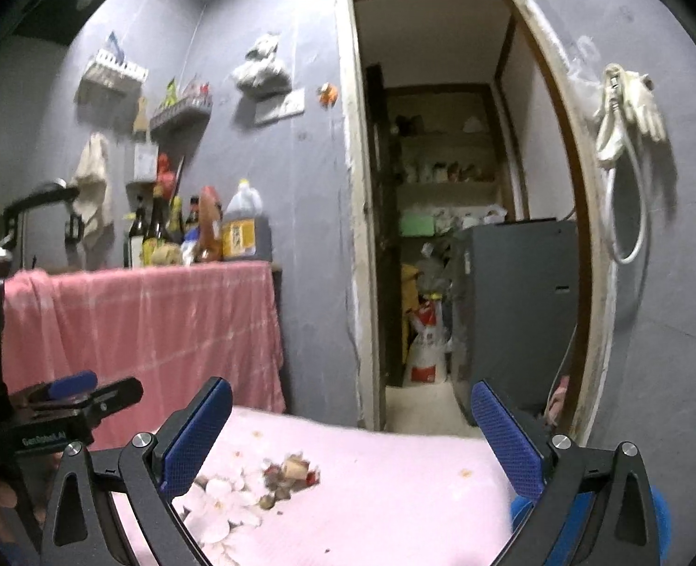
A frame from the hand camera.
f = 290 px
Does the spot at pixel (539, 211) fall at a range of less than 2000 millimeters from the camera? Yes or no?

Yes

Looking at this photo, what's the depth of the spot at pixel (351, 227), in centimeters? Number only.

75.0

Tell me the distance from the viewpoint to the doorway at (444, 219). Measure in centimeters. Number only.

182.4

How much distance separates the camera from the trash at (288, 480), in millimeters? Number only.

244

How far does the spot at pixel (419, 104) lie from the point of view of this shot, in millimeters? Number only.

1853

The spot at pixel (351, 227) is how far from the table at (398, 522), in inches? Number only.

26.4

